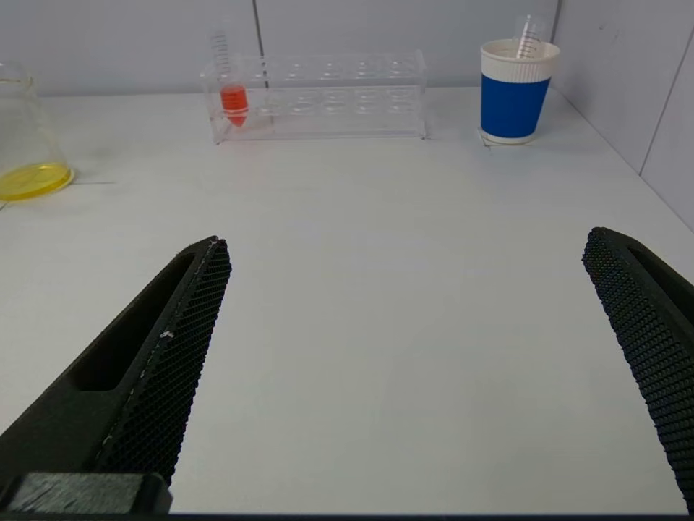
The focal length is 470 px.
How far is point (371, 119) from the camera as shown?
1.798 feet

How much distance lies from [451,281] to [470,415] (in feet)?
0.358

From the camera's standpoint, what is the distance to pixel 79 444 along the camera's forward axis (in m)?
0.068

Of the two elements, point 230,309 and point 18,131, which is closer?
point 230,309

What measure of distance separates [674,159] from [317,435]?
14.59 inches

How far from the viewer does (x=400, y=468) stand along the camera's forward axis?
22.1 cm

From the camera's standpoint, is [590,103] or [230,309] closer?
[230,309]

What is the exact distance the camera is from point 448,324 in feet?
0.967

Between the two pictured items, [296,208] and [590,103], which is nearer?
[296,208]

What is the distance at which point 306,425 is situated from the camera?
0.799 ft

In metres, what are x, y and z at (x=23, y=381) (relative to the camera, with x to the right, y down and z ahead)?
(-0.186, 0.070, 0.278)

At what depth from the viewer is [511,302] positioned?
1.008ft

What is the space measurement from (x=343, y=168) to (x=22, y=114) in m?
0.284

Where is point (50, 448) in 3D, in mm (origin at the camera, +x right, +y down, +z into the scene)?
(-42, 27, 68)

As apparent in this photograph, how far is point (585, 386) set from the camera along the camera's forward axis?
0.251 metres

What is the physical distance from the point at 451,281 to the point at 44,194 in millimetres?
391

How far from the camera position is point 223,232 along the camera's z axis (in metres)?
0.391

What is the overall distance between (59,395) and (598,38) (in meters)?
0.607

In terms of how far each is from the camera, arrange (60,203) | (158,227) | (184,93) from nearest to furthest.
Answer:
(158,227) → (60,203) → (184,93)

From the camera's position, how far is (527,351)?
0.897ft

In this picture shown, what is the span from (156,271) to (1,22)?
539 mm

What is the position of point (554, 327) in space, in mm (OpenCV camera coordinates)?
(130, 42, 287)

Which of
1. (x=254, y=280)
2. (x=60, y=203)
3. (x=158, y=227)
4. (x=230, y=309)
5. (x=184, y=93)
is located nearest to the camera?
(x=230, y=309)
